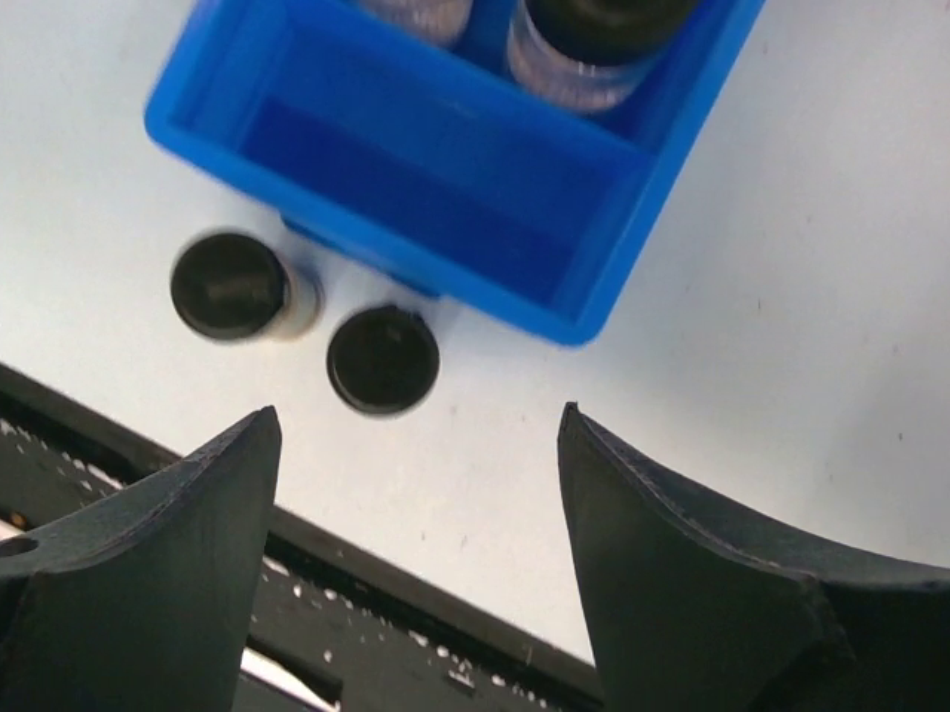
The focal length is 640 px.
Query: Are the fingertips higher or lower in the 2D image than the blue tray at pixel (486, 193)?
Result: lower
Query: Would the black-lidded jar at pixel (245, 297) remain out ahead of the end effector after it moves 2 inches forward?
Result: yes
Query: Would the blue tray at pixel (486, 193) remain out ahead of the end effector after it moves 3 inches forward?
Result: yes
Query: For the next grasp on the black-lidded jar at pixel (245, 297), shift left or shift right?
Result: left
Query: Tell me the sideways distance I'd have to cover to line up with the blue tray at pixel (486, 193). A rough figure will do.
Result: 3 centimeters to the right
